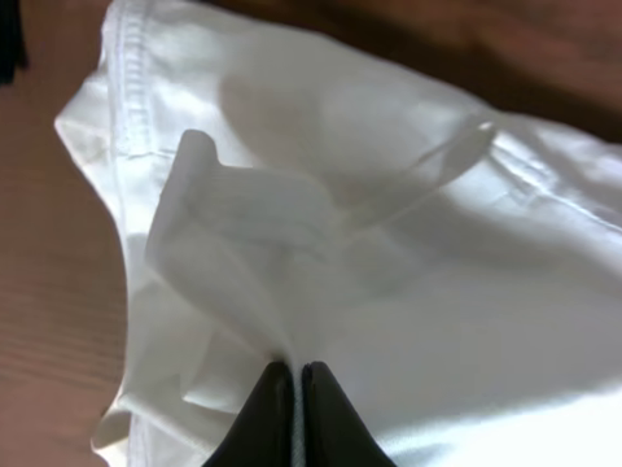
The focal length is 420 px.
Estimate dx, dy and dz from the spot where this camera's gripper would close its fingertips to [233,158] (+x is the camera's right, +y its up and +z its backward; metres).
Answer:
(-0.027, 0.064, -0.072)

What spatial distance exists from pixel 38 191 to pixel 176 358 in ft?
0.312

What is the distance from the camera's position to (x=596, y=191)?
17.0cm

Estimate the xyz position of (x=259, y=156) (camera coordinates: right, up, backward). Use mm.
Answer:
(-21, 31, -169)

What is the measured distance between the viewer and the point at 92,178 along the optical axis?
173 millimetres

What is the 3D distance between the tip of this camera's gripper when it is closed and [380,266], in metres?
0.091

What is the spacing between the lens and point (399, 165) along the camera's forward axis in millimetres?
169

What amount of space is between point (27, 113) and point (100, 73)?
39mm

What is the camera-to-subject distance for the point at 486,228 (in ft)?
0.576

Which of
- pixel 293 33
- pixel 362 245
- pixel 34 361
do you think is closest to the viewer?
pixel 293 33

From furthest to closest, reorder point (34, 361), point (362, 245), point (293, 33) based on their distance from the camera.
point (34, 361), point (362, 245), point (293, 33)

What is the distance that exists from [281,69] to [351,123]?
0.034m

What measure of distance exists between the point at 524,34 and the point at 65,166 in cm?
19.0

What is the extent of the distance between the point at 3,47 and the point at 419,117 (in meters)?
0.158

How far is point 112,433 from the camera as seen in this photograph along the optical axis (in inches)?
8.67

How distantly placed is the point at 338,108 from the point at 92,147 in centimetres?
10.1

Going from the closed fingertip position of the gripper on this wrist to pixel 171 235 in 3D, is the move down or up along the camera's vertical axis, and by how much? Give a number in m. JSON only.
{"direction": "up", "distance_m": 0.033}

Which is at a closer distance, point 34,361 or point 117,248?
point 117,248

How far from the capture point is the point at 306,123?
165 millimetres

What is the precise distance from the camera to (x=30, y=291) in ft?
0.642

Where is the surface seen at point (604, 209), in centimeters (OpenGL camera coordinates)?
(11.8, 1.0, -17.2)

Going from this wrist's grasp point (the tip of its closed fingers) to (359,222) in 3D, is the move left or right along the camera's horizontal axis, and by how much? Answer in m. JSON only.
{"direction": "right", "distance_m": 0.024}

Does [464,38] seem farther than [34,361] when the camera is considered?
No

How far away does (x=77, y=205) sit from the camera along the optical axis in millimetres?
181

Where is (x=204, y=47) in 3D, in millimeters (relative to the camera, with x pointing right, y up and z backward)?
(-40, 69, -155)

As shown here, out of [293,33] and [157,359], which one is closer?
[293,33]

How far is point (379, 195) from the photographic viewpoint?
17.2cm
